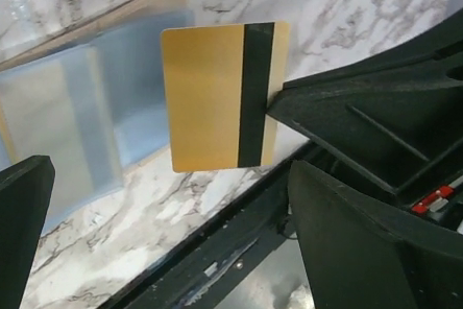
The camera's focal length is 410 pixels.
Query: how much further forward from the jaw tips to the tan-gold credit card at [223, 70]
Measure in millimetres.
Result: Still 51 mm.
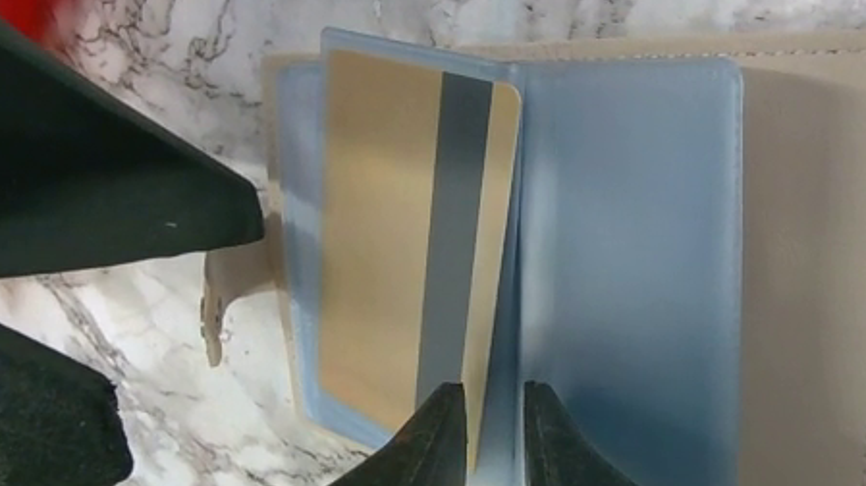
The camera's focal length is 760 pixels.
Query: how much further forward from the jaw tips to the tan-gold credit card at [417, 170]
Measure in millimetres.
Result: Still 42 mm.
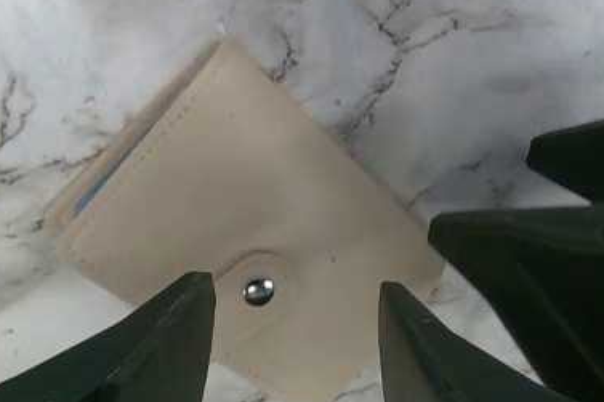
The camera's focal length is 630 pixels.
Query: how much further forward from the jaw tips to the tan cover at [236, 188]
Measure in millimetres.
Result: Still 41 mm.
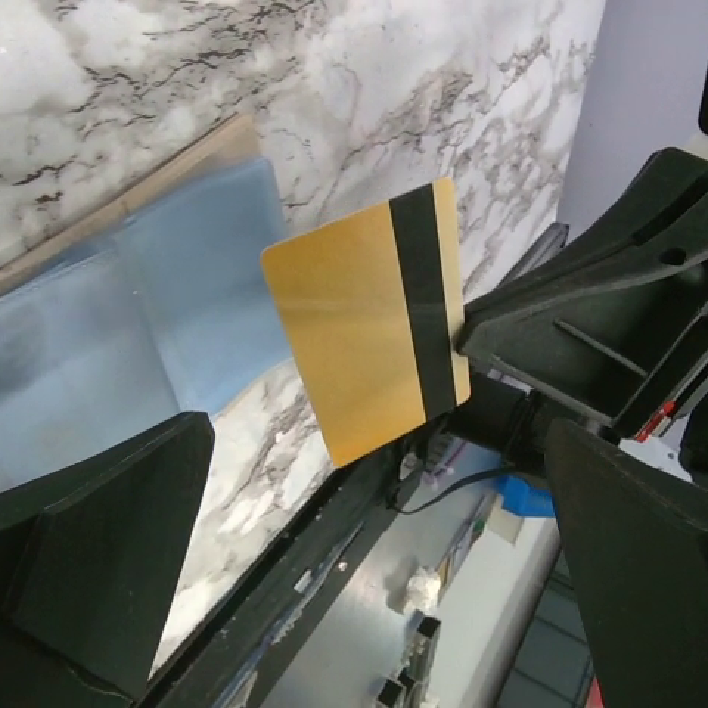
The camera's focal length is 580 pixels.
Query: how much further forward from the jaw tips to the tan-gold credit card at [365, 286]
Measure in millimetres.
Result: Still 32 mm.
